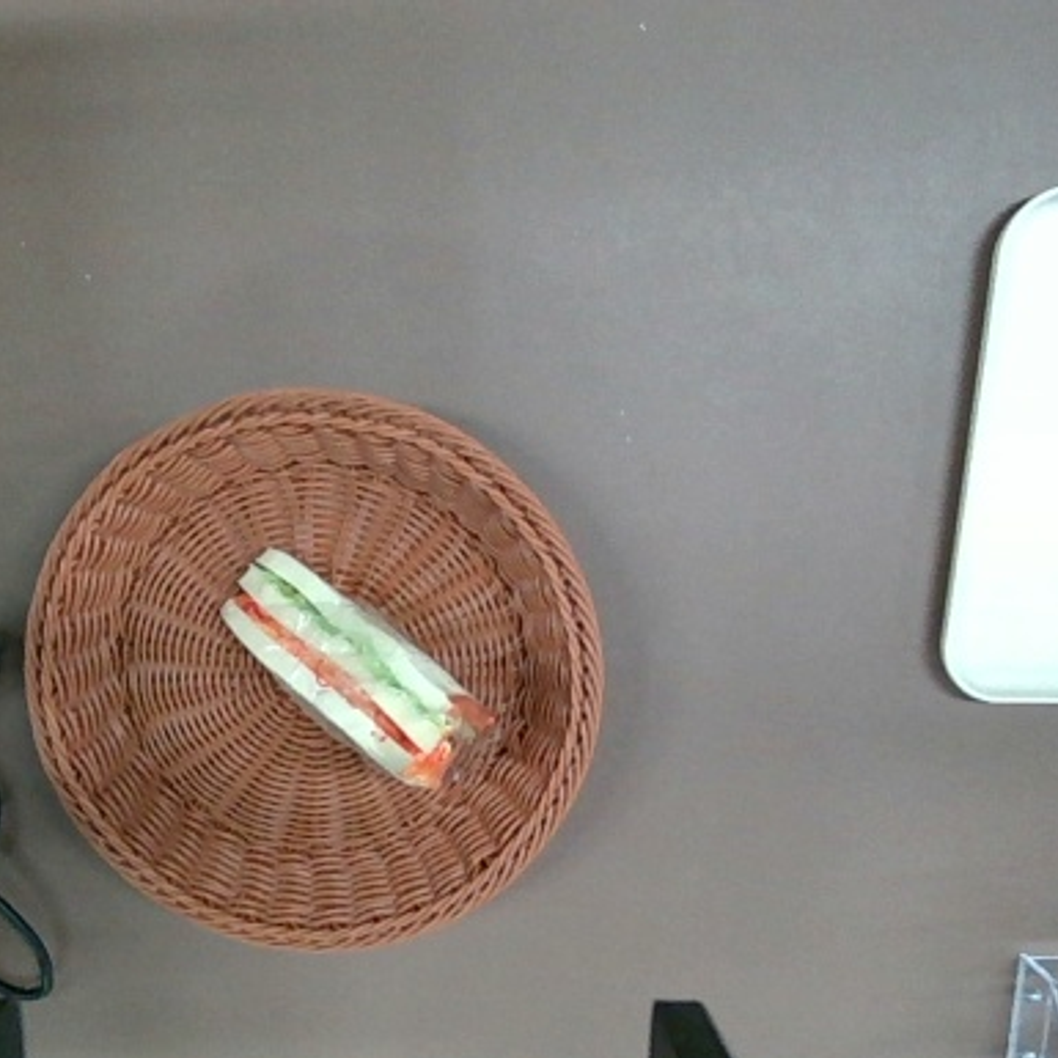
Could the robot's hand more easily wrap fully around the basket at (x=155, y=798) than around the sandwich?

no

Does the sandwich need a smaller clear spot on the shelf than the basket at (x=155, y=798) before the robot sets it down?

yes

